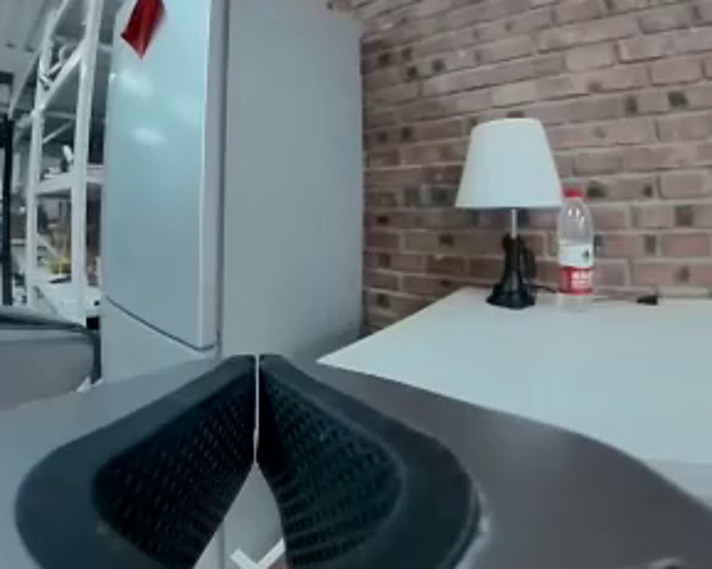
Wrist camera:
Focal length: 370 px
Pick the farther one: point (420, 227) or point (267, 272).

point (420, 227)

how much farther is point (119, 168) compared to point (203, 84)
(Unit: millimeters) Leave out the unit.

204

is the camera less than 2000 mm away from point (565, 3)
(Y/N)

Y.

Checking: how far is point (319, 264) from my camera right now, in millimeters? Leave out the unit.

876

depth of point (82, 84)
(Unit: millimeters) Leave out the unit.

748

